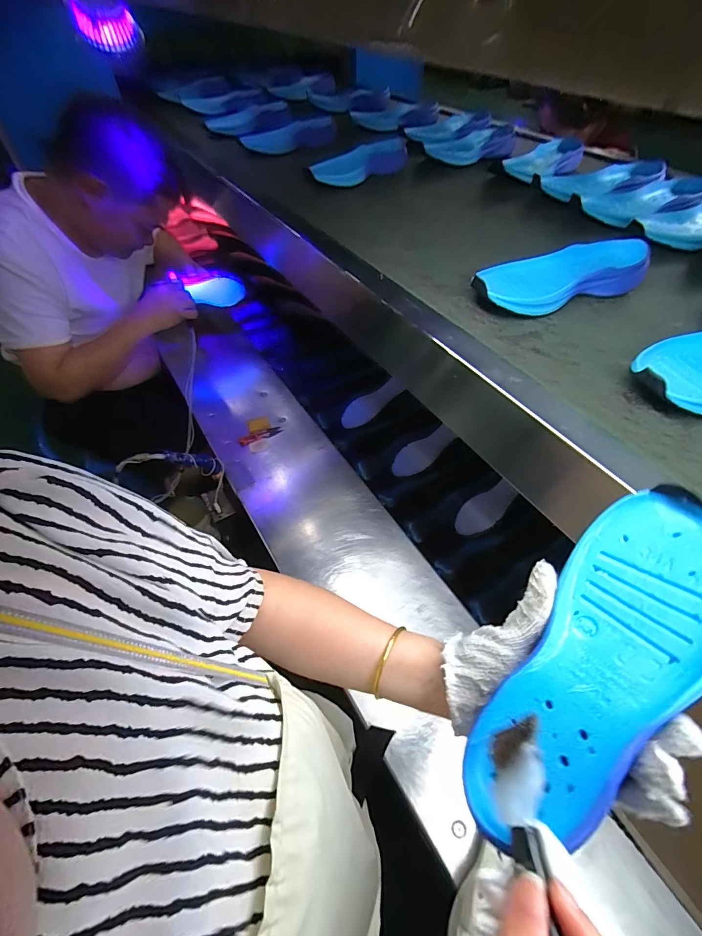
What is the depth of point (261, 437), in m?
0.92
